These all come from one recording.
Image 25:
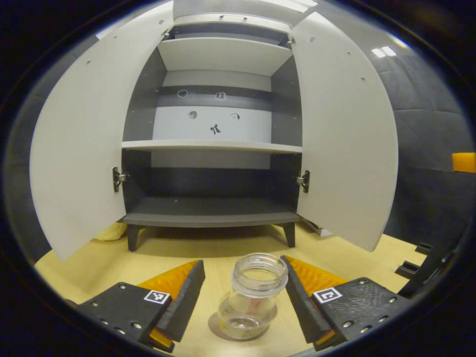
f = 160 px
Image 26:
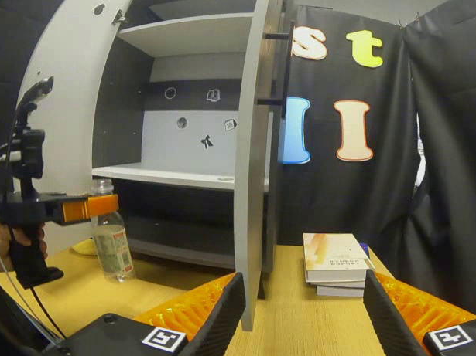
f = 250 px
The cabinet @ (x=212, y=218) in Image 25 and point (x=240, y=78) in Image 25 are 0.688 metres apart.
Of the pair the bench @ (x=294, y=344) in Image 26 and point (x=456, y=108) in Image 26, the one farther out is point (x=456, y=108) in Image 26.
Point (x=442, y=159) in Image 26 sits 0.696 metres from the camera.
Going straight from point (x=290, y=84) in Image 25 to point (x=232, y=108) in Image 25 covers 0.280 metres.
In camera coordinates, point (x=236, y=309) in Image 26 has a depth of 0.133 metres.
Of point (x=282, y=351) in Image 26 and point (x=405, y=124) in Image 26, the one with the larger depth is point (x=405, y=124) in Image 26.
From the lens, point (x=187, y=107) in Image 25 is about 0.594 metres away.
